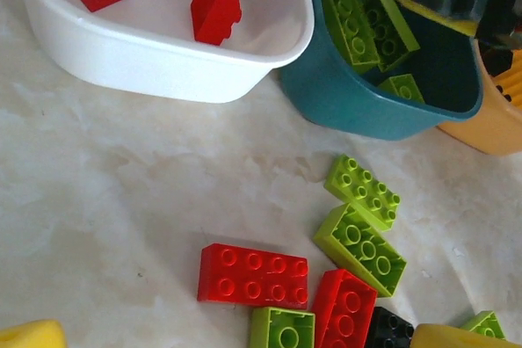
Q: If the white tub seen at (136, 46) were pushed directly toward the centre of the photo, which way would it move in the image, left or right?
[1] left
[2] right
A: 2
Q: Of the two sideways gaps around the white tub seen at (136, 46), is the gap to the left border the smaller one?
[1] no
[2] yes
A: 2
